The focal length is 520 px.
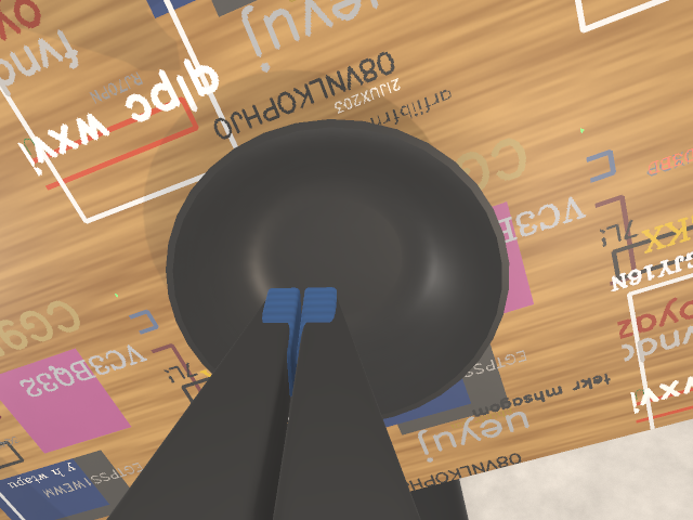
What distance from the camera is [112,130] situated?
0.233 metres

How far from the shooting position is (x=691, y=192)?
0.242 m

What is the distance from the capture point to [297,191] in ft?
0.786

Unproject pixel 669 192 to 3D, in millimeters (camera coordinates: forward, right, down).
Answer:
(242, 150, -31)

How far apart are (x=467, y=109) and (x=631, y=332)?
0.490ft

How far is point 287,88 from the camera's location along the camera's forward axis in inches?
8.84

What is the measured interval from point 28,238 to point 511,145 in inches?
9.23

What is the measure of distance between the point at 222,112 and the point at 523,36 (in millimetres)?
131

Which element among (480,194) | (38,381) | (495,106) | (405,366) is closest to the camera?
(480,194)

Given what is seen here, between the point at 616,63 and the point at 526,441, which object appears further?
the point at 526,441

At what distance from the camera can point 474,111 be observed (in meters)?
0.228

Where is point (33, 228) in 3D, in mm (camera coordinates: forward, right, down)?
(254, -152, -16)

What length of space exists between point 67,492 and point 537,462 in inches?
23.52

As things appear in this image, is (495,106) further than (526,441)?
No

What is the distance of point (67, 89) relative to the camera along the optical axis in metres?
0.226

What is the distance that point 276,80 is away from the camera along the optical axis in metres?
0.223

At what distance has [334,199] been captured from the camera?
0.792 ft
